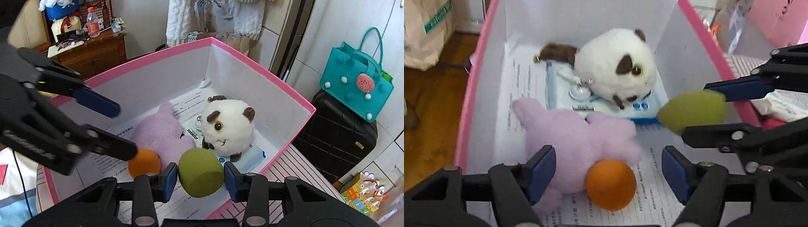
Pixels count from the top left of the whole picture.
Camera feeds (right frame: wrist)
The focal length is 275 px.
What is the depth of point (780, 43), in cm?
83.8
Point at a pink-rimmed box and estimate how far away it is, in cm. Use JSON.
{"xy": [474, 67], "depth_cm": 16.0}
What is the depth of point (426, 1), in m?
0.749
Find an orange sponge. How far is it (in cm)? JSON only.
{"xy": [611, 185], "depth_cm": 19.1}
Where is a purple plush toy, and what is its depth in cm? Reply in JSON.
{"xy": [575, 140], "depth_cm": 21.1}
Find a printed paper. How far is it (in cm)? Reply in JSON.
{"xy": [652, 210], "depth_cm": 22.4}
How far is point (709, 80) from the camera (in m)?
0.238
